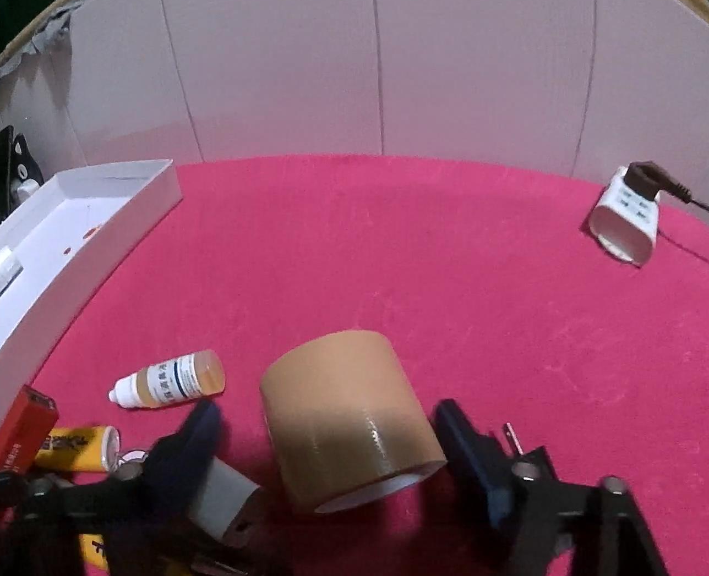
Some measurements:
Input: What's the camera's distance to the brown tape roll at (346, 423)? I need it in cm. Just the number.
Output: 8.5
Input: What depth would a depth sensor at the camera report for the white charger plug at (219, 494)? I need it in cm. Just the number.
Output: 8.8
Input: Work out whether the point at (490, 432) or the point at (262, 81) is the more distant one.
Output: point at (262, 81)
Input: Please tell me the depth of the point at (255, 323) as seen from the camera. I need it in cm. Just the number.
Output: 17.2
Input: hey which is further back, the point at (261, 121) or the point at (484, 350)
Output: point at (261, 121)
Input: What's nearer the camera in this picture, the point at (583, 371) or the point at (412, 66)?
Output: point at (583, 371)
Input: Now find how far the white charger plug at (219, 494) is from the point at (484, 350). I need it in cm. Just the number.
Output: 12.9
